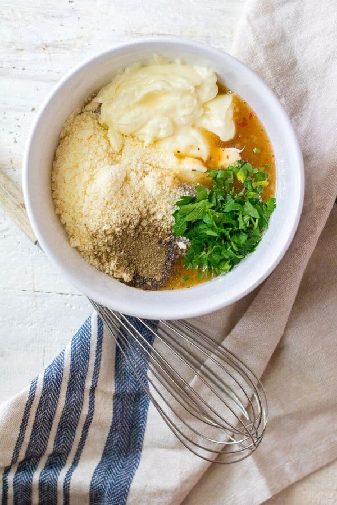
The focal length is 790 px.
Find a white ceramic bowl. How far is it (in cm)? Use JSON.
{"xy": [108, 284], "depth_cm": 47.8}
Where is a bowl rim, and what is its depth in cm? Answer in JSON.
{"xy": [116, 302], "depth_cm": 46.9}
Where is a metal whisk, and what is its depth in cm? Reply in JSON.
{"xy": [193, 384], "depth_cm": 52.7}
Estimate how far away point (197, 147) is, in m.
0.478
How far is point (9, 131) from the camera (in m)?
0.521
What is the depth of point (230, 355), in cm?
52.4
